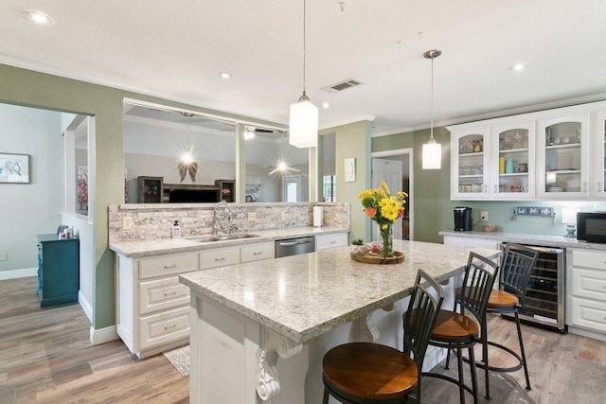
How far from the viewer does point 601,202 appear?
3.21 metres

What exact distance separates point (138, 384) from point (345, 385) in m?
1.83

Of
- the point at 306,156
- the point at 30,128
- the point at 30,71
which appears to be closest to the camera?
the point at 30,71

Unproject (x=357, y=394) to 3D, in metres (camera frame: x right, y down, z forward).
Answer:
(0.19, 0.69, 1.10)

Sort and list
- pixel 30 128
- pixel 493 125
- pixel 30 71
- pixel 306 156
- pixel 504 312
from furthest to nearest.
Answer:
pixel 306 156 > pixel 30 128 > pixel 493 125 > pixel 30 71 > pixel 504 312

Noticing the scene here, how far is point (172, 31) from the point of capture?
2.07 meters

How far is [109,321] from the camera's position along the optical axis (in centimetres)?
290

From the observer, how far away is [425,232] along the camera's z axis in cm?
474

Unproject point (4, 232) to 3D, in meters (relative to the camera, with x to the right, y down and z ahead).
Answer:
(-4.61, 0.47, 4.75)

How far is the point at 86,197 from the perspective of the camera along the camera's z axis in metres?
5.06

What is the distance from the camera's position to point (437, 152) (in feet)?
8.40

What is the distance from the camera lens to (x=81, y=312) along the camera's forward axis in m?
3.55

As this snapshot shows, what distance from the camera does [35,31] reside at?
208 centimetres

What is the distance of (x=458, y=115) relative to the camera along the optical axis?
13.5 ft

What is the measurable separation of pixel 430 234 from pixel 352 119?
6.90 feet

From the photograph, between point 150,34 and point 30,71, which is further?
point 30,71

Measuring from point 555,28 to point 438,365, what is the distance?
2550mm

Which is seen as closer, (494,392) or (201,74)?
(494,392)

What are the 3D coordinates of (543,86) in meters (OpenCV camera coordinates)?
(2.38, -1.15, 3.06)

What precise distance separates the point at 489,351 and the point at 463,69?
2455mm

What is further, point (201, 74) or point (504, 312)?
point (201, 74)

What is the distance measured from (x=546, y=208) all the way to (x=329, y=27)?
3.37 meters

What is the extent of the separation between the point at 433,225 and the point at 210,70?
3.71 meters
